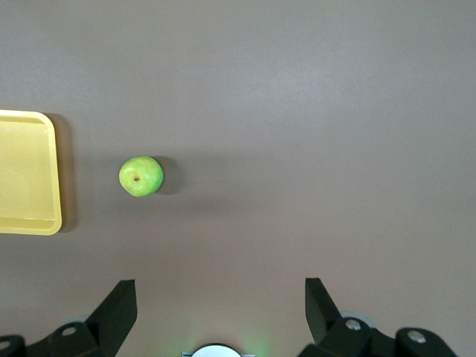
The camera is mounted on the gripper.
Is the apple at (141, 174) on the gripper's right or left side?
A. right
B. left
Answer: B. left
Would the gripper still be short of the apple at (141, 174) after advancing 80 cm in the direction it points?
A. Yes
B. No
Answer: B. No
